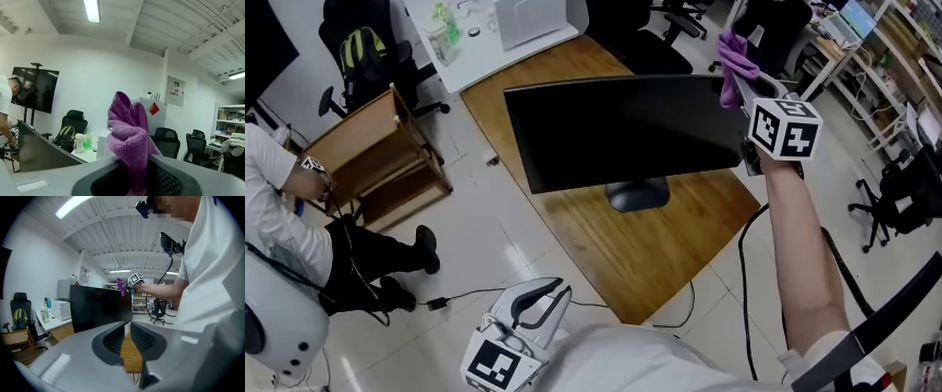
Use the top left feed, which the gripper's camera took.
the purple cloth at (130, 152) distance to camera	0.07m.
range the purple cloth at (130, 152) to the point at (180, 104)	2.10m.
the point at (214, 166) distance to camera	1.58m.
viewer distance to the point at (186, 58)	1.94m.
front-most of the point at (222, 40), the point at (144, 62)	The point at (222, 40).
